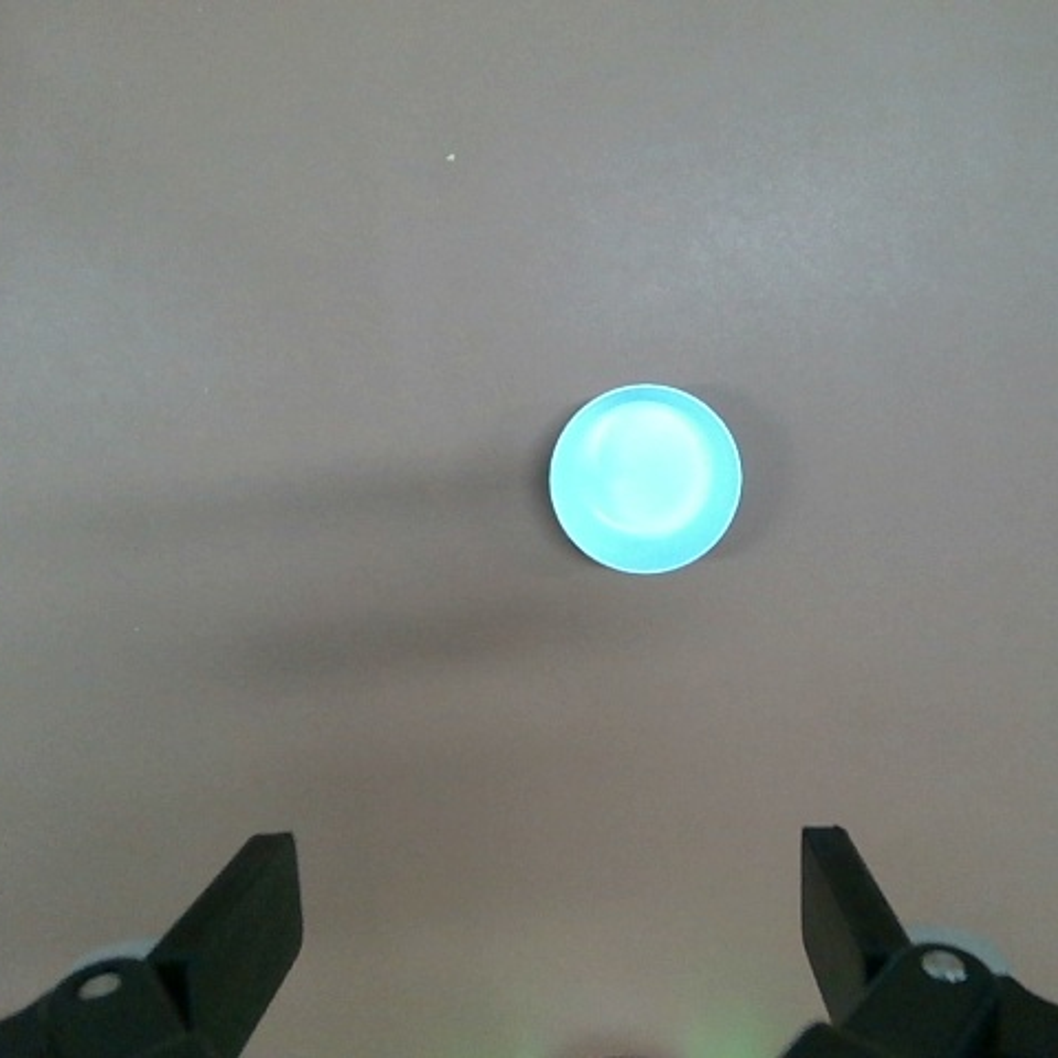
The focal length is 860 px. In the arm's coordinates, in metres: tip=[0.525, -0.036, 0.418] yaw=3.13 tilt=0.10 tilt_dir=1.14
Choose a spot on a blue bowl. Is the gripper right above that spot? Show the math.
Blue bowl: at (646, 479)
Where the gripper would land: (609, 493)
Offset right in the image ≈ 0.025 m
Offset up in the image ≈ 0.009 m
Image right, in the arm's axes = (cos(yaw), sin(yaw)) = (cos(3.13), sin(3.13)) = (-1.000, 0.012)
Image up, in the arm's axes = (-sin(yaw), cos(yaw)) = (-0.012, -1.000)
Move = offset right · image right + offset up · image up = 0.025 · (-1.000, 0.012) + 0.009 · (-0.012, -1.000) = (-0.025, -0.009) m
Goal = tip + move = (0.525, -0.036) + (-0.025, -0.009) = (0.500, -0.045) m
Distance to move = √((-0.025)² + (-0.009)²) = 0.027 m
Lined up (within 0.02 m)? 0.027 ≥ 0.02, so no
